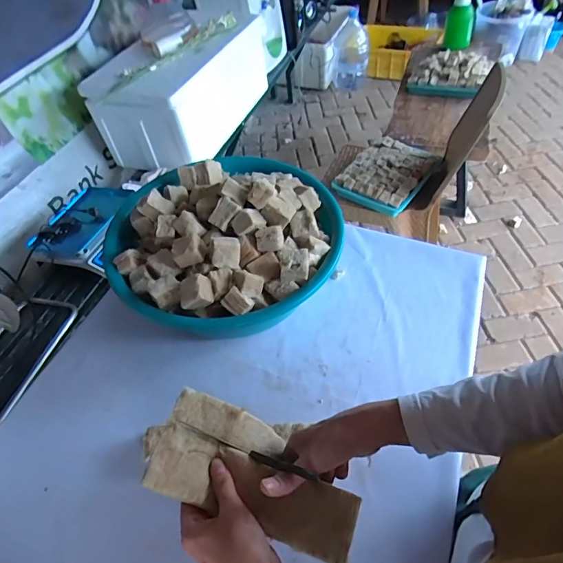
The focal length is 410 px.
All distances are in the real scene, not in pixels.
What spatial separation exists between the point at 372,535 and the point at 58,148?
1.678 metres

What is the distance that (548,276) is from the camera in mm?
1618

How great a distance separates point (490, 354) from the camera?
1.447m

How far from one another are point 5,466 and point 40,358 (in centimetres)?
70.0

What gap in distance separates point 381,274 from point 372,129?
195.8cm

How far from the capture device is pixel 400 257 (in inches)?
28.51

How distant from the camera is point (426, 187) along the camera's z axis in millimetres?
1394

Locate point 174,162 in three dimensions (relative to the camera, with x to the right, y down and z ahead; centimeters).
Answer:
(-40.7, -45.4, 157.5)

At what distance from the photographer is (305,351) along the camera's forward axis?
62.7 centimetres

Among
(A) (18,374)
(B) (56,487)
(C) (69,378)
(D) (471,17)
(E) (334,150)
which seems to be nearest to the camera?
(B) (56,487)

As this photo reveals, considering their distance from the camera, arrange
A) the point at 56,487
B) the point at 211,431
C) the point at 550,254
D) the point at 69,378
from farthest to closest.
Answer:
the point at 550,254 → the point at 69,378 → the point at 56,487 → the point at 211,431

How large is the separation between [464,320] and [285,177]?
360 millimetres

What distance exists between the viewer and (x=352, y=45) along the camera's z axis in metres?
2.540

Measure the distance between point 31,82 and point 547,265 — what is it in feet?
6.782

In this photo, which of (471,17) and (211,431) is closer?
(211,431)

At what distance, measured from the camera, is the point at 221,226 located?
580mm

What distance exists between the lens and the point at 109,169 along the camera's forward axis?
1.762m

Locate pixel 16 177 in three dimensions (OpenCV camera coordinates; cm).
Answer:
(-93.6, -36.7, 146.5)

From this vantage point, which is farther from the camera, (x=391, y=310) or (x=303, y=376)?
(x=391, y=310)

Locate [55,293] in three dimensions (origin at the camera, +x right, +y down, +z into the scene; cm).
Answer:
(-71.1, 3.8, 130.2)

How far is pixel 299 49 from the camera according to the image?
2.347 meters

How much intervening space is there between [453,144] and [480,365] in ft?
2.519
